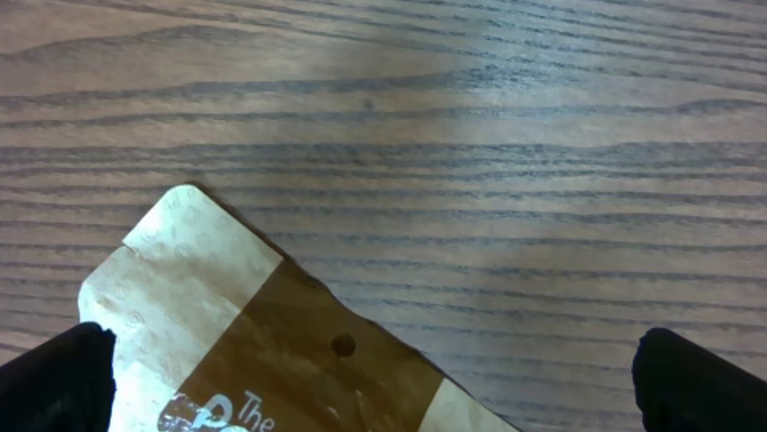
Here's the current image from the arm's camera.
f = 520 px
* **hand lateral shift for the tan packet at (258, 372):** 3.9 centimeters to the left
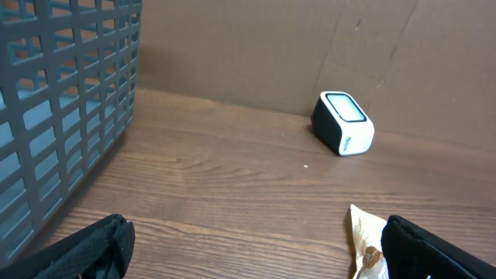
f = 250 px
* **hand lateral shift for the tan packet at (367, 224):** 14.2 centimeters to the right
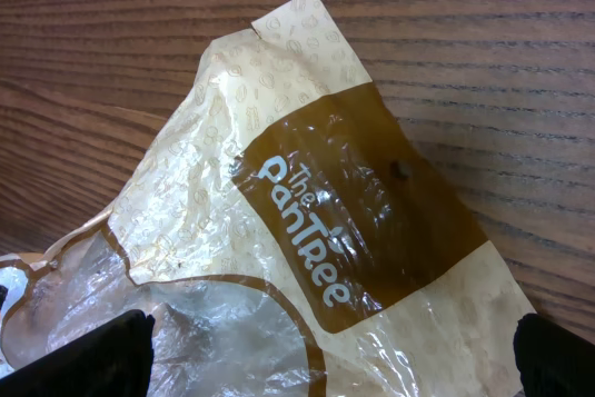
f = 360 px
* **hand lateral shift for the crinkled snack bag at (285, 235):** 2.0 centimeters to the left
